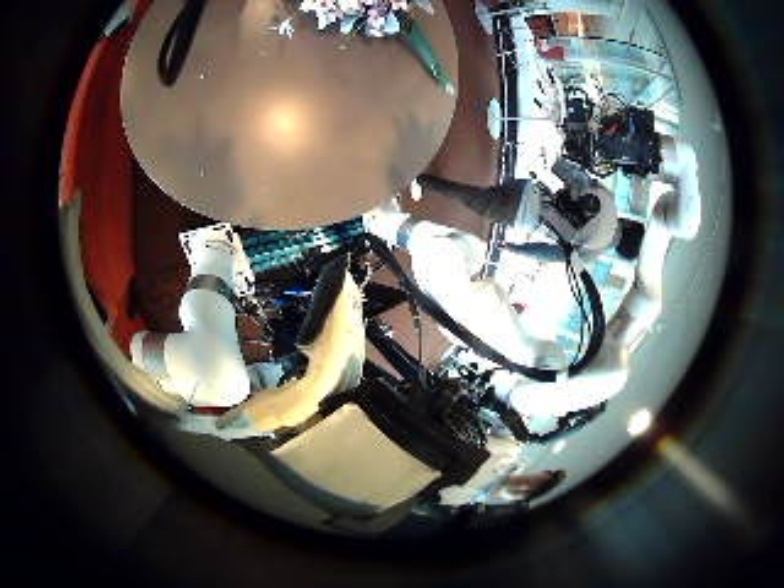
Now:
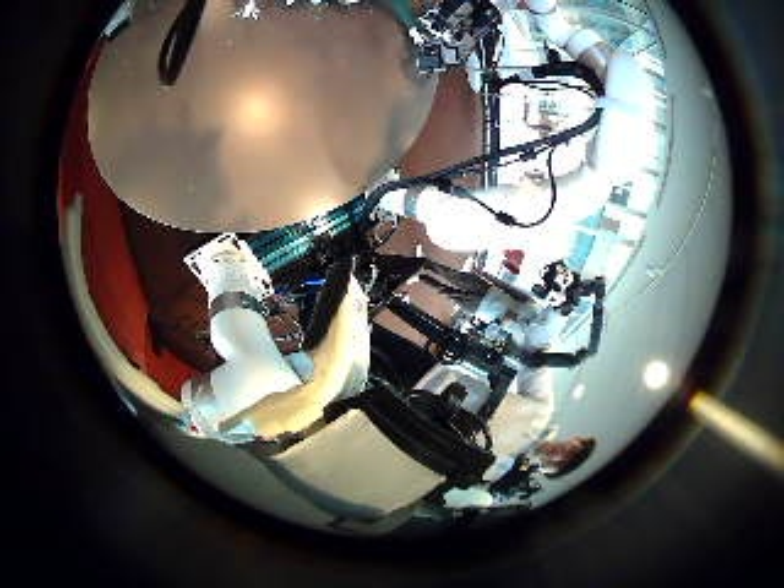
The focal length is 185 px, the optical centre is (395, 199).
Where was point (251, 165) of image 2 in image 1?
[259, 165]
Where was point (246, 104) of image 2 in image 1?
[267, 109]
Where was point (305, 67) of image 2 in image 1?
[327, 87]
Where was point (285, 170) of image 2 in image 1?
[290, 177]
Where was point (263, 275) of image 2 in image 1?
[247, 272]
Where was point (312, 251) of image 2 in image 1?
[300, 261]
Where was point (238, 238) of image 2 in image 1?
[233, 231]
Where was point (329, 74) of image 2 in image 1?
[348, 98]
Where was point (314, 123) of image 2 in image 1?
[326, 140]
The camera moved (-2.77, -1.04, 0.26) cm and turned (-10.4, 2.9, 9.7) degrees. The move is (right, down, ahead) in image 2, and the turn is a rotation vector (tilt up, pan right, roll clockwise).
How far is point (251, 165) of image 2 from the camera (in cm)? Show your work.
Match in image 1: (259, 165)
Lens distortion: too large to triangulate
Estimated depth ≈ 24.4 cm
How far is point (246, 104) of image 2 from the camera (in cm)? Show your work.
Match in image 1: (267, 109)
Lens distortion: too large to triangulate
Estimated depth ≈ 21.3 cm
